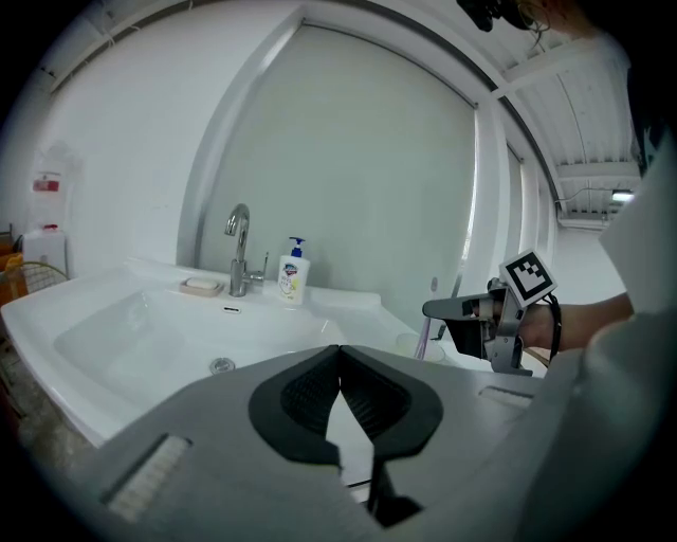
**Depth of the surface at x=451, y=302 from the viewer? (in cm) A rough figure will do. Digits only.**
20

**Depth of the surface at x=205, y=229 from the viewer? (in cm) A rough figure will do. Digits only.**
51

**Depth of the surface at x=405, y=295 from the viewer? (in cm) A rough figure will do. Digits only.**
87

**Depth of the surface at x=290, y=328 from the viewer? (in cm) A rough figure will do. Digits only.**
43

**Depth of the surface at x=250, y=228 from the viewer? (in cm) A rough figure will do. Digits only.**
57

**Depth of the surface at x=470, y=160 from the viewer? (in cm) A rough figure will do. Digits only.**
90

